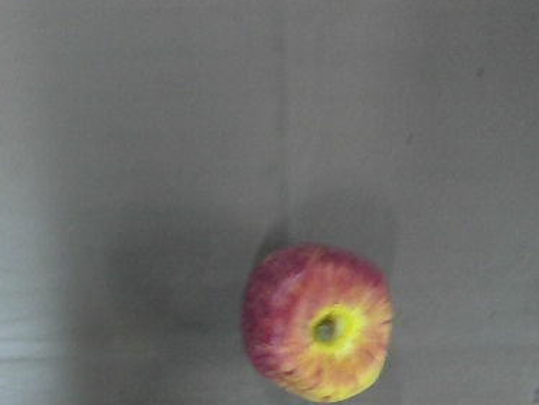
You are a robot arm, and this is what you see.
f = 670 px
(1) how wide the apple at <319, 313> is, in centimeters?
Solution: 6.1
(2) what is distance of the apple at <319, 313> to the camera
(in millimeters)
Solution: 261
